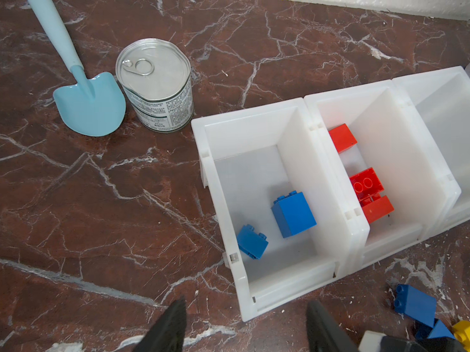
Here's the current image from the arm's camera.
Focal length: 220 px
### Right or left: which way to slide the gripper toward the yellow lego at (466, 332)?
right

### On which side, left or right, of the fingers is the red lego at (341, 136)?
right

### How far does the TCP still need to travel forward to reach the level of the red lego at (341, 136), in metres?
0.235

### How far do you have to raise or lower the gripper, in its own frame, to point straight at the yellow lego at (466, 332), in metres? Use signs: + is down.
0.167

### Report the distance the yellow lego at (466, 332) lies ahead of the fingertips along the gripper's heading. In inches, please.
3.6

